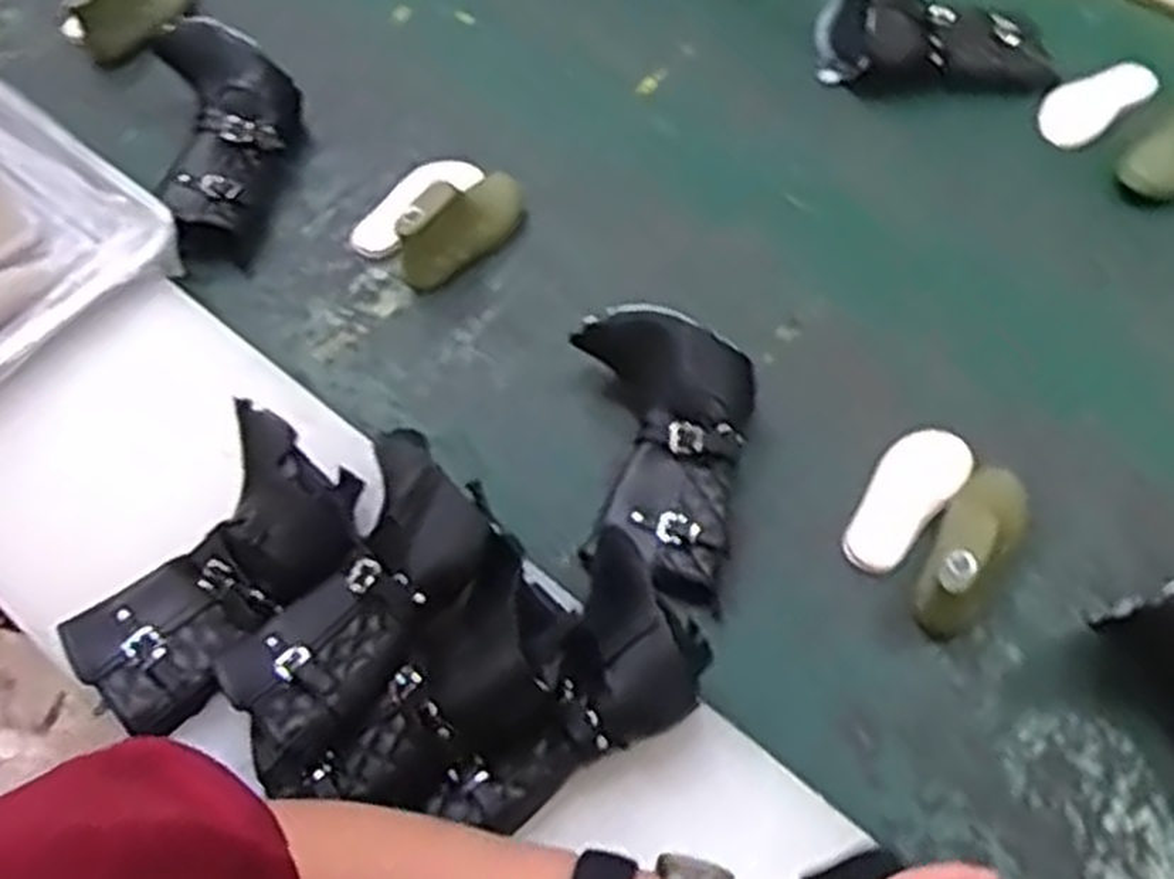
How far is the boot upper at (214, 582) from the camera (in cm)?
68.2
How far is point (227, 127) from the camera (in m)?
0.91
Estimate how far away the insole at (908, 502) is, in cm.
79.5
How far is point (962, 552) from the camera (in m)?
0.72
